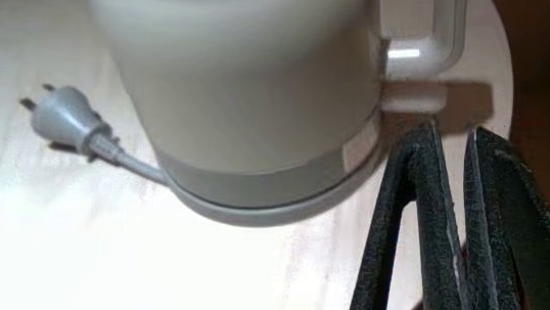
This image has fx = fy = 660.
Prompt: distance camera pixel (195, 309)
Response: around 35.6 centimeters

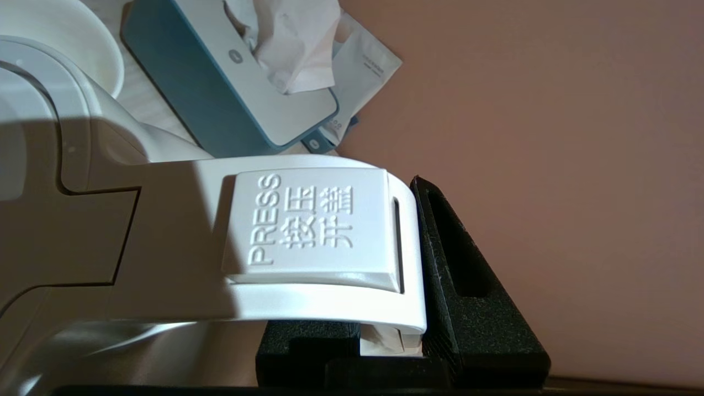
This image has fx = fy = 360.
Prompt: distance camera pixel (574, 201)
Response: around 44.5 centimeters

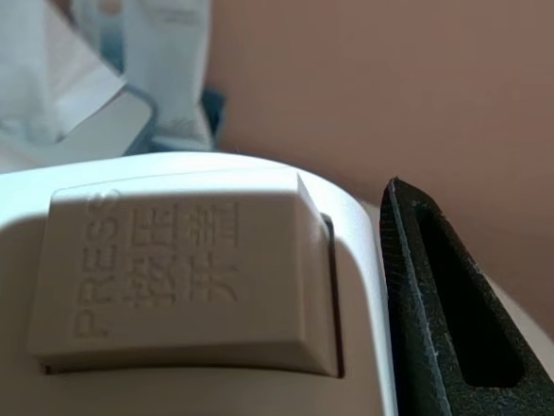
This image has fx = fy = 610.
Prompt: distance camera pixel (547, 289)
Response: around 62.8 centimeters

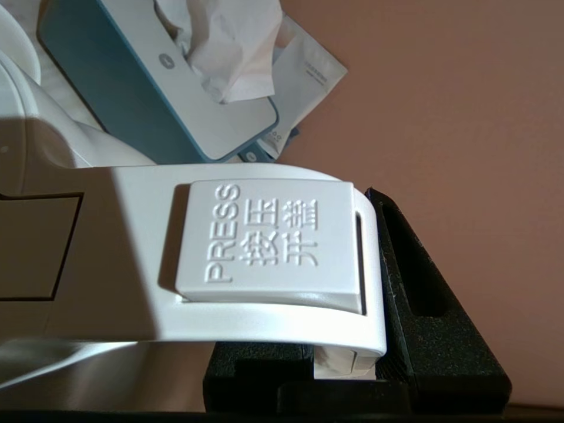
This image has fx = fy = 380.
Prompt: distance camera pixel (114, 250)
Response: around 7.7 centimeters

